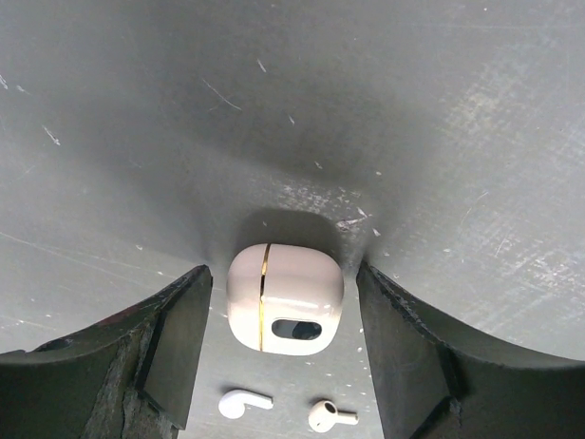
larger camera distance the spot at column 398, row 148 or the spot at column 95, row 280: the spot at column 95, row 280
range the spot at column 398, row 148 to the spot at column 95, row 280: 14.7 cm
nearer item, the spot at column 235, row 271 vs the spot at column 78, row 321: the spot at column 235, row 271
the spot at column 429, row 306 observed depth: 10.1 cm
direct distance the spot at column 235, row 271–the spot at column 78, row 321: 11.7 cm
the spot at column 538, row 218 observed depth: 12.4 cm
